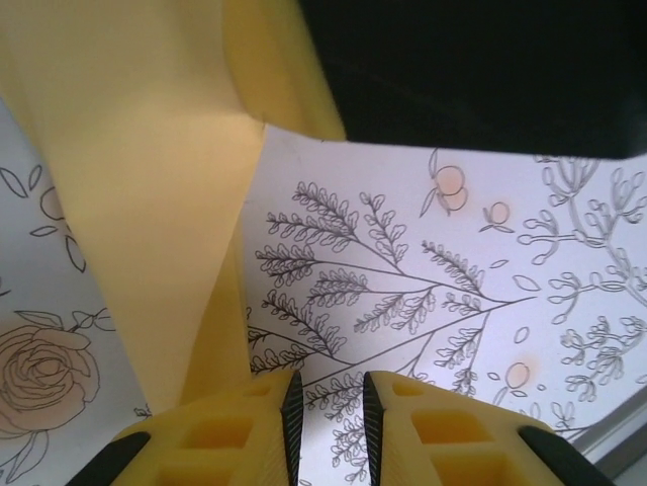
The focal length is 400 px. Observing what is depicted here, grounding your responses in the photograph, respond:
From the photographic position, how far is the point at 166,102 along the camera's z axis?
0.294 feet

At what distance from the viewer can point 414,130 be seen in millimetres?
47

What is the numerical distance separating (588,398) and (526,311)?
46mm

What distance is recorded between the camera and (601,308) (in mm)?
138

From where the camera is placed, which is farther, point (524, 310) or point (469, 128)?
point (524, 310)

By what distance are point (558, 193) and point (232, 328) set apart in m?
0.110

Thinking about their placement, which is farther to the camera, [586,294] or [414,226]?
[586,294]

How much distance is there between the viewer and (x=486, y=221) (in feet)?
0.398

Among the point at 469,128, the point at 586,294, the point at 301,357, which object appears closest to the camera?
the point at 469,128

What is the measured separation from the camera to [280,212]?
10.4 centimetres

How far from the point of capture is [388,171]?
0.363ft

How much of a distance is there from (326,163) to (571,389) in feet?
0.389

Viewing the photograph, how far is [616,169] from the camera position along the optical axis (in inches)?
5.25

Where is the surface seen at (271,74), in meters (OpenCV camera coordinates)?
(-0.008, -0.025, 0.059)

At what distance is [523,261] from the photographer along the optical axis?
0.416ft

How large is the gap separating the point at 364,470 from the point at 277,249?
73mm

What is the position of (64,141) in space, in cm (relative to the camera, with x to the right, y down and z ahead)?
(-5.8, -2.2, 8.6)

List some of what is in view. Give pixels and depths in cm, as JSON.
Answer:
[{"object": "paper", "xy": [153, 203], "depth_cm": 9.2}]
